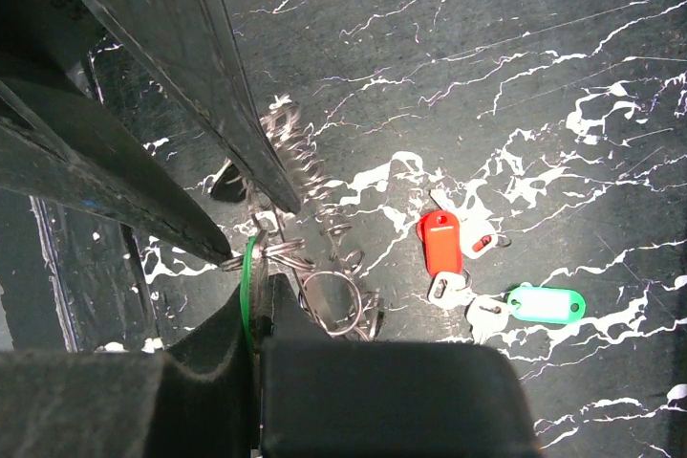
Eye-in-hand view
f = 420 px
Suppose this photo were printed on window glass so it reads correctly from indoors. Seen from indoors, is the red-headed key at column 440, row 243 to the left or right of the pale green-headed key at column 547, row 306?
left

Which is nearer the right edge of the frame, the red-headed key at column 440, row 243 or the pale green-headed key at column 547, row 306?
the pale green-headed key

